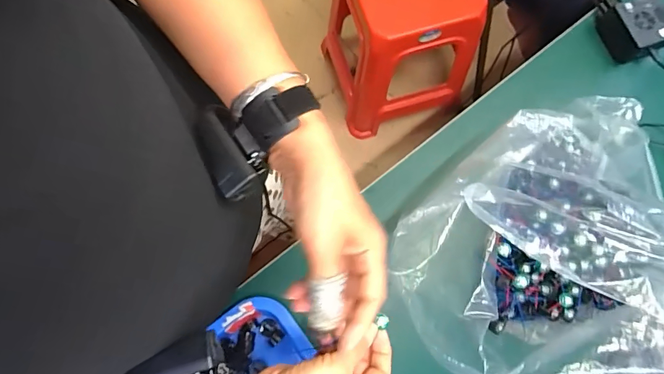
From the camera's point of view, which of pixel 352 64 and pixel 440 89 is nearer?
pixel 440 89

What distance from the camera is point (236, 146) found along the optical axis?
1.019 ft

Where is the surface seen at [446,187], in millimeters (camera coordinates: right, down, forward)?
(128, 0, 447)

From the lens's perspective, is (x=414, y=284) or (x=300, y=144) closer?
(x=300, y=144)

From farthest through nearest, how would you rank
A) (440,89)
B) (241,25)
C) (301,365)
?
(440,89) → (301,365) → (241,25)

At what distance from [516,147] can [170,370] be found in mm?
437

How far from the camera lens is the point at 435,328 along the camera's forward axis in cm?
45.4

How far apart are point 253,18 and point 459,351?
1.213 ft

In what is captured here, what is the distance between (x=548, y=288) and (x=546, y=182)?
0.130m

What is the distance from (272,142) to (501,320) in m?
0.357

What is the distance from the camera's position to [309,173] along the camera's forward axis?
11.26 inches

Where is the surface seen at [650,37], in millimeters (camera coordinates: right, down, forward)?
(452, -212, 559)

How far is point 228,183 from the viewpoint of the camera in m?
0.311

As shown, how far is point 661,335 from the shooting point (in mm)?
443

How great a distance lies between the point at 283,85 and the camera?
0.291 m

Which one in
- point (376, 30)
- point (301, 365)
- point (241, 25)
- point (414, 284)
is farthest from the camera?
point (376, 30)

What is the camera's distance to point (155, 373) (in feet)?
1.050

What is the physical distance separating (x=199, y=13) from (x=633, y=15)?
0.603 meters

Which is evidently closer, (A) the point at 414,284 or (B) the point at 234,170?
(B) the point at 234,170

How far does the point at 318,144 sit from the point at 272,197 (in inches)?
13.74

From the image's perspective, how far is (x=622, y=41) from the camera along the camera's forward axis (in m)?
0.581

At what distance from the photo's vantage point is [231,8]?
284 mm

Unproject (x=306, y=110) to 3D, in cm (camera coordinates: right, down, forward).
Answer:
(-1.8, -5.5, 29.2)
